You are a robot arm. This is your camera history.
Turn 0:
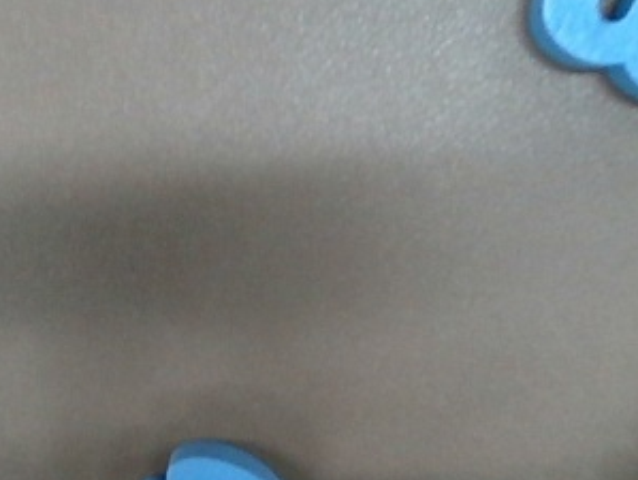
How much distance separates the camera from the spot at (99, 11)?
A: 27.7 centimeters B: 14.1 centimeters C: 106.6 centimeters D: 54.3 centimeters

B

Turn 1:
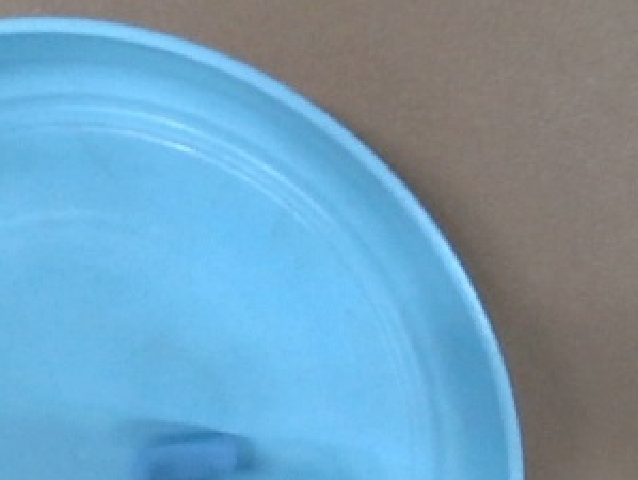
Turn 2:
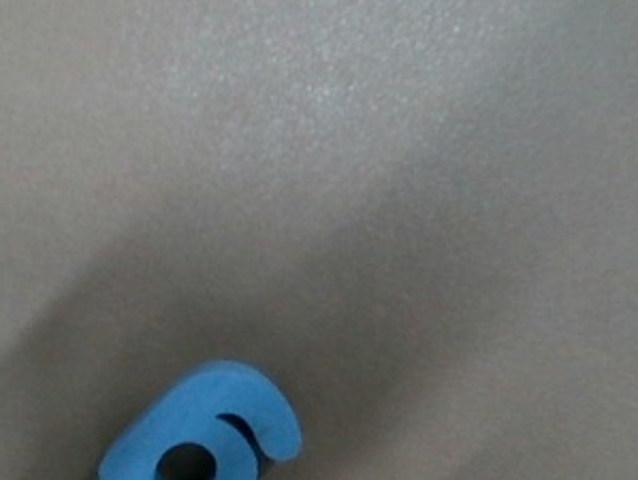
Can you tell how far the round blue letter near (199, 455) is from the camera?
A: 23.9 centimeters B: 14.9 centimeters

B

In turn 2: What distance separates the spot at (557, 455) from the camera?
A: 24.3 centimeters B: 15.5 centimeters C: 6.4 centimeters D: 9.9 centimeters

B

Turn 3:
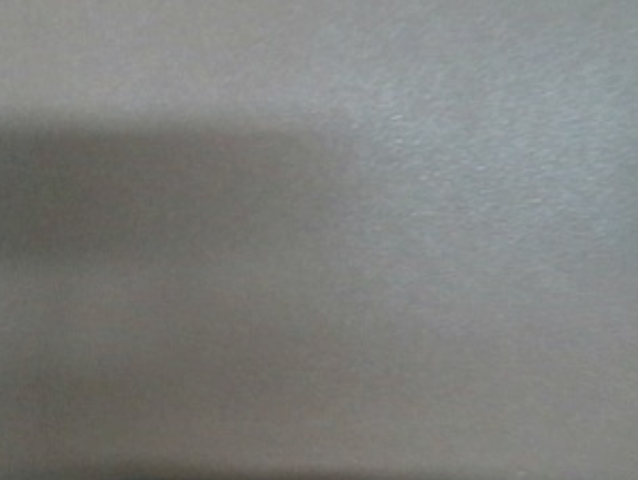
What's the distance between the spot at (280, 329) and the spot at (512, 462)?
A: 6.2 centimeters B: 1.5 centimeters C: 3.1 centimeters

A

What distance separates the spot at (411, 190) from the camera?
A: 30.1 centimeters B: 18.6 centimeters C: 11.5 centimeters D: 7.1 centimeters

B

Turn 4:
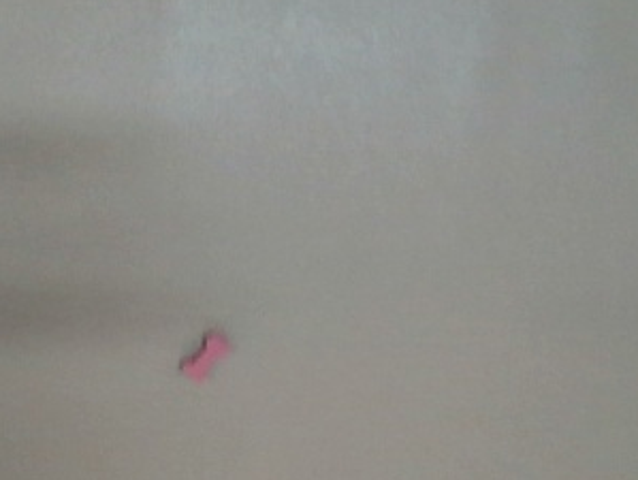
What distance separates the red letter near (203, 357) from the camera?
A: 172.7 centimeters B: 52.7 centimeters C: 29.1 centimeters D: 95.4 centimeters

B

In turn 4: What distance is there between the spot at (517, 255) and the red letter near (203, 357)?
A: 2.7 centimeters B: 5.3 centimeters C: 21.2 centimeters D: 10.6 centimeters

C

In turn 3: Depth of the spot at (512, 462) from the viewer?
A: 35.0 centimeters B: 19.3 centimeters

B

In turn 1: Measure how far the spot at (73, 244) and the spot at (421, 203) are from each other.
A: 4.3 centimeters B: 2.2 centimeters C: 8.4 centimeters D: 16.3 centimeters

C

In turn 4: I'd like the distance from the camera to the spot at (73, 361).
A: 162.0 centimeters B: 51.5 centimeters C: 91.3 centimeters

B

